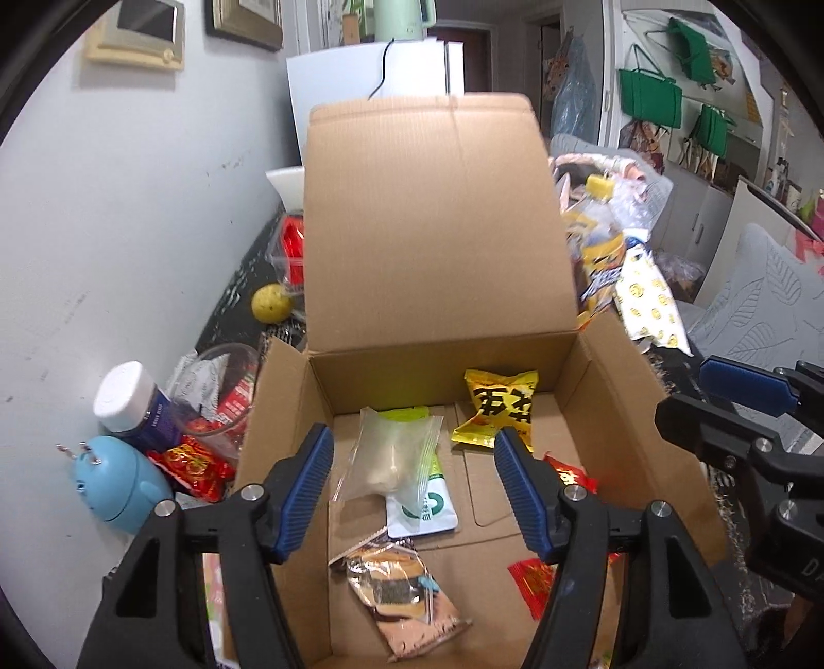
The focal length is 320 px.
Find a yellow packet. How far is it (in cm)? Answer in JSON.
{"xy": [496, 412], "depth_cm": 25.6}
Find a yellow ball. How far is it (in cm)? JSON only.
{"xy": [270, 303], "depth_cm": 38.2}
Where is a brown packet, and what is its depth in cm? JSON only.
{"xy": [402, 581], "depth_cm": 17.8}
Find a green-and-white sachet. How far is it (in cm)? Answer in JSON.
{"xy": [428, 511], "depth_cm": 21.9}
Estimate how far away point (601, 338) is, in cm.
22.5
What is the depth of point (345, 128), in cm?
24.3
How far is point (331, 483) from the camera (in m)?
0.255
